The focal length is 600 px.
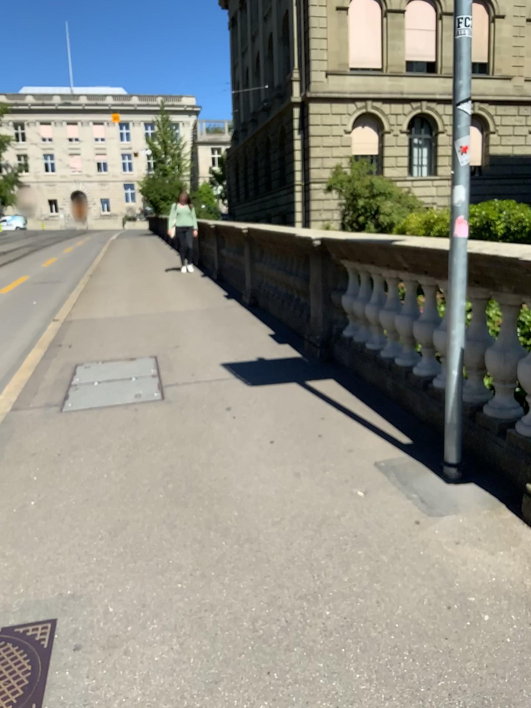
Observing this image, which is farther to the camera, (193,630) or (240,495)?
(240,495)

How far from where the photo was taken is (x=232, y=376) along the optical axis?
471cm

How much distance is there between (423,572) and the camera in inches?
84.6

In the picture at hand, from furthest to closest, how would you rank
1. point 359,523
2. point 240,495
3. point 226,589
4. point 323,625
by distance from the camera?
point 240,495 > point 359,523 > point 226,589 > point 323,625

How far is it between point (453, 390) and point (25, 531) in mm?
2188

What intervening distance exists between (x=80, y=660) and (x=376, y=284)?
10.3ft

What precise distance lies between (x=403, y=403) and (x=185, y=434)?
1386mm

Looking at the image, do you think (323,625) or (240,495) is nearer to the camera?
(323,625)

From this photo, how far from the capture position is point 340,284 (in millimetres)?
4875

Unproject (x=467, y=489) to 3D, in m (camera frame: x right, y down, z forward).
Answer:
(0.92, 0.63, 2.73)

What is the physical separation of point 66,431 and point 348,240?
235cm

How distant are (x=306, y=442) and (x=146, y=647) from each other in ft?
5.51

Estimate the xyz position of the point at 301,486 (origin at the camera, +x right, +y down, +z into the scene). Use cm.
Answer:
(17, 64, 285)

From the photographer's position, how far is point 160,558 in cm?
232

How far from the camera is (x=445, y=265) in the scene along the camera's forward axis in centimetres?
313

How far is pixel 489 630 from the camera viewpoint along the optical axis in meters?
1.86

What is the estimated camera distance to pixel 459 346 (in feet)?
10.2

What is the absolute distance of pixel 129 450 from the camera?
3377 mm

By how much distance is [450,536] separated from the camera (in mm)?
2369

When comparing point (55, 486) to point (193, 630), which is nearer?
point (193, 630)

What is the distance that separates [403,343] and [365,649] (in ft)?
7.73

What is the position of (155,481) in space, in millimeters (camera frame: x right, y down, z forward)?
(-560, 648, 2986)

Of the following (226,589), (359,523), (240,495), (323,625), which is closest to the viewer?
(323,625)
